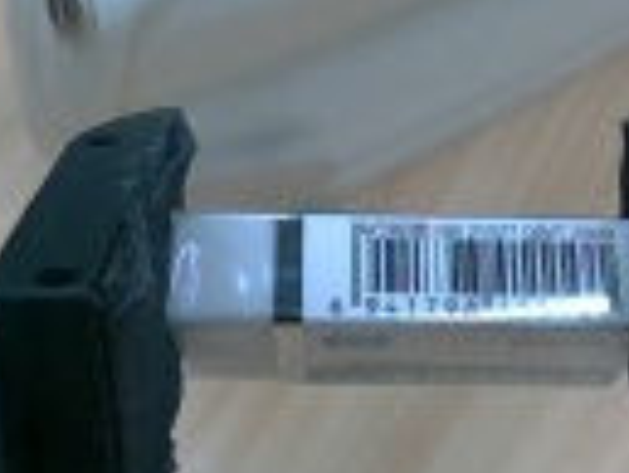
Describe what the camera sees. A small grey-white box with a printed label sits between dark gripper parts at the left and right of the view. Behind it is a light wood-grain surface, with a translucent, pale plastic-looking item across the top. The picture is rather blurry.
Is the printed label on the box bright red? No, the label is white.
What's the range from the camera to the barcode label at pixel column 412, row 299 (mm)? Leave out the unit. 92
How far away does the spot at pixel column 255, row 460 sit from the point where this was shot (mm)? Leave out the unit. 203
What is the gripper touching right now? The dark jaw on the left is against the end of a small grey-white box.
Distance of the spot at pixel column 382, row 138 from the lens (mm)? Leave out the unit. 233
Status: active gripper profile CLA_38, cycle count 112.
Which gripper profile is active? CLA_38
